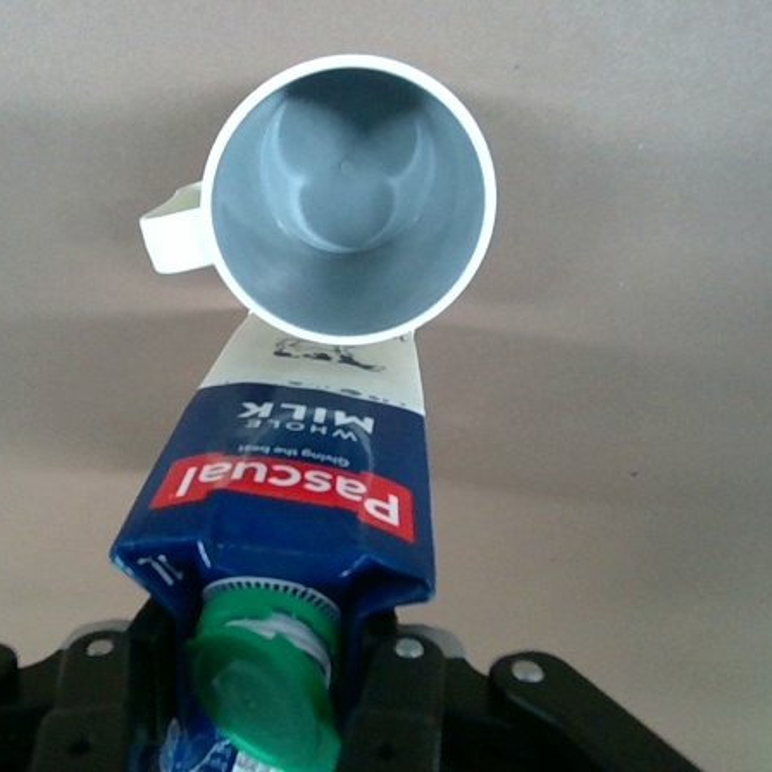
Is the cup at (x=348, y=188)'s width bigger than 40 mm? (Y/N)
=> Y
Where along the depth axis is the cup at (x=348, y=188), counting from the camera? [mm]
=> 273 mm
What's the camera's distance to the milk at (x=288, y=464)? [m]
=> 0.141 m
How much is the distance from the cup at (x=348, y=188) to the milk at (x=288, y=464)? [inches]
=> 6.4 in
